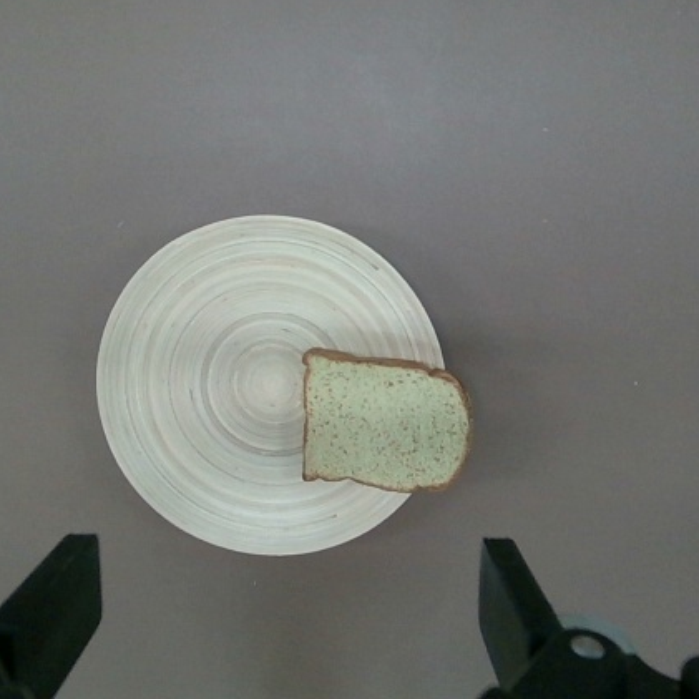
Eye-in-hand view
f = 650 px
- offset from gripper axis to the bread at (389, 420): Right 55mm, then down 63mm.
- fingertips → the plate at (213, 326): 410mm.
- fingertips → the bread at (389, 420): 371mm.
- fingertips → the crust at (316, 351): 389mm.
